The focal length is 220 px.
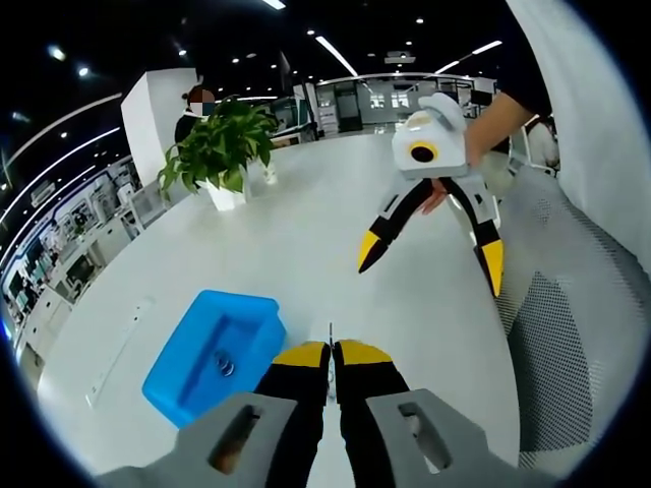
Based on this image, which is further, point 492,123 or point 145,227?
point 145,227

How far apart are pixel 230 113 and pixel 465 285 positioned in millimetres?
684

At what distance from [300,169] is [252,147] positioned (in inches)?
14.59

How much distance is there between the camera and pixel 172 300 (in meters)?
0.310

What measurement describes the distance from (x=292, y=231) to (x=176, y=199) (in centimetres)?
268.3

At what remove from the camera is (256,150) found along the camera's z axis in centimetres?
52.7

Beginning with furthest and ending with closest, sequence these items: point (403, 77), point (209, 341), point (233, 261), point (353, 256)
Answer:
point (403, 77) > point (233, 261) > point (353, 256) > point (209, 341)

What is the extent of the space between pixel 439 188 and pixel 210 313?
338mm

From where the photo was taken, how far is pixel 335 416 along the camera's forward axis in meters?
0.148

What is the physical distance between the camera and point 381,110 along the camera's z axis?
485.6 cm

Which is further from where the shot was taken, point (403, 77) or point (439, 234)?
point (403, 77)

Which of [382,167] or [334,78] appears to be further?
[334,78]

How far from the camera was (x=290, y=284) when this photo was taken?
0.306 meters

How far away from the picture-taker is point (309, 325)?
0.241 metres

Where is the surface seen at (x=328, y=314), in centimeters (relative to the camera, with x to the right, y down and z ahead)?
(-0.2, 8.5, 25.1)

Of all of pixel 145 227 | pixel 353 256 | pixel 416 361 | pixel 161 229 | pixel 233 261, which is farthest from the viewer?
pixel 145 227

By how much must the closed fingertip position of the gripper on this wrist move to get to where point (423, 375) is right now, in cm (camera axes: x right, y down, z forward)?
(8.6, 6.7, 4.8)

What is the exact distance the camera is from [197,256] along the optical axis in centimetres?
42.2

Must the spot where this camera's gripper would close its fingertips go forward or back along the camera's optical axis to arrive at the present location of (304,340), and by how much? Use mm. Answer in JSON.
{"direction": "forward", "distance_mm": 110}

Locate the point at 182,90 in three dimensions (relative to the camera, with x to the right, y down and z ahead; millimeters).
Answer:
(-2272, -2375, 2064)

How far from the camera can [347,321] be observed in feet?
0.778

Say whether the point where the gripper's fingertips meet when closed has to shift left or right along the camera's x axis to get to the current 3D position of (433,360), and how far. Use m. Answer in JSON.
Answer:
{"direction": "right", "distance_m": 0.100}

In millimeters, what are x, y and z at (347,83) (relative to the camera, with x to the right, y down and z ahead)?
(466, -4253, 4503)

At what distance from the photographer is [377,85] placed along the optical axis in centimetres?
445.5

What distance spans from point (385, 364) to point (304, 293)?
21.8cm

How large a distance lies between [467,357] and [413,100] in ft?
20.694

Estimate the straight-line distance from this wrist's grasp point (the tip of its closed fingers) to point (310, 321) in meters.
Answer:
0.137
